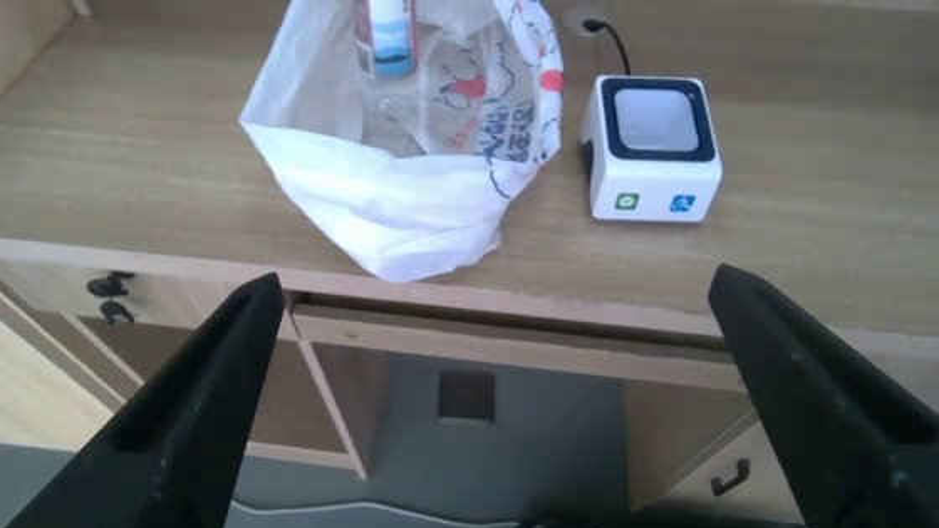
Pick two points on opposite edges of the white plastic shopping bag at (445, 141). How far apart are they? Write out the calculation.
True size ~ 23.3 cm
Edges: (252, 141), (559, 141)
Apparent size = 559 - 252 = 307 px
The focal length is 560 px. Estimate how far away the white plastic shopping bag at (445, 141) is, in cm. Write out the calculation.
Distance from the camera = focal length * true size / apparent size = 560 * 23.3 / 307 = 42.5 cm
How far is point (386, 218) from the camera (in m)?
0.407
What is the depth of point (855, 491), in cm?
8.4
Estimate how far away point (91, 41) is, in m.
0.610
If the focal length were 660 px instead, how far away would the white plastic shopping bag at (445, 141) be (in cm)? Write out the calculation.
Distance from the camera = focal length * true size / apparent size = 660 * 23.3 / 307 = 50.1 cm
